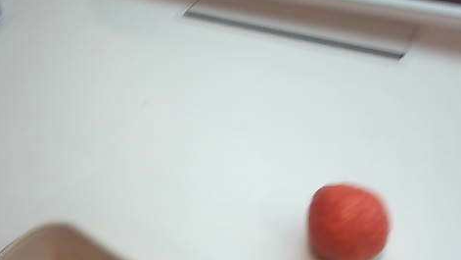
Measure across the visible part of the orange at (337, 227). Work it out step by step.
True span ≈ 7.1 cm
Endpoints: (307, 227), (390, 227)
Apparent span = 390 - 307 = 83 px
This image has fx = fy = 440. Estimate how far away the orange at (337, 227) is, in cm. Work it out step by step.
Depth = focal length * true span / apparent span = 440 * 7.1 / 83 = 37.6 cm
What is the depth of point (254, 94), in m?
0.616
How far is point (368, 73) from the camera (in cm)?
62.3
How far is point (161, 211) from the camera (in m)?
0.492
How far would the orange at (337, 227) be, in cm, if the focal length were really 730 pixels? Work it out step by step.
Depth = focal length * true span / apparent span = 730 * 7.1 / 83 = 62.4 cm
